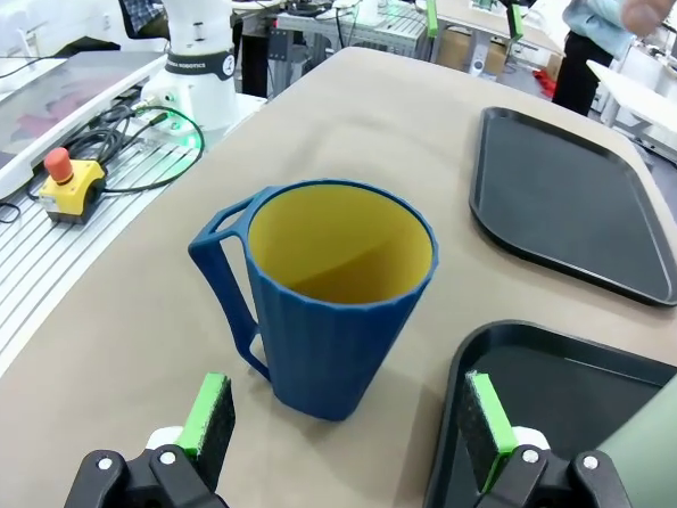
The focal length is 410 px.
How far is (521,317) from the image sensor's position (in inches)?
11.64

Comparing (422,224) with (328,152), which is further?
(328,152)

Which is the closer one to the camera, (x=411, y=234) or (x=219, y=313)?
(x=411, y=234)

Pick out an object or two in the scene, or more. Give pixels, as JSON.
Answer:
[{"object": "mug", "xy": [329, 293]}]

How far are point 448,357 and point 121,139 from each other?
59.8cm

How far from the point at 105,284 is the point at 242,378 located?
135mm

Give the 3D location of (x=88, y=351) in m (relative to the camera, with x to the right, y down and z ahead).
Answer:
(-0.167, 0.063, 0.233)

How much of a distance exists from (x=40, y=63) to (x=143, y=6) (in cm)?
130.5

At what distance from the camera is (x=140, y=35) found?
75.20 inches

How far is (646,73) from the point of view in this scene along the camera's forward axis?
2686 millimetres

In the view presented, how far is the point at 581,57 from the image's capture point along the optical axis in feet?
4.671

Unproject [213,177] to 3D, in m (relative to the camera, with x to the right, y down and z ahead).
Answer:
(-0.122, -0.075, 0.384)

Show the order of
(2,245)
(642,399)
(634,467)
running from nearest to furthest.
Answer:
(634,467) → (642,399) → (2,245)

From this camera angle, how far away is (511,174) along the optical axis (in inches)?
17.66

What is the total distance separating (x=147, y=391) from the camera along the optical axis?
221 mm

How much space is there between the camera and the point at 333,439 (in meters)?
0.216

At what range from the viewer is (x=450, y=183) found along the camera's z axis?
1.379 ft

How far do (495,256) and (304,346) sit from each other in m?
0.240
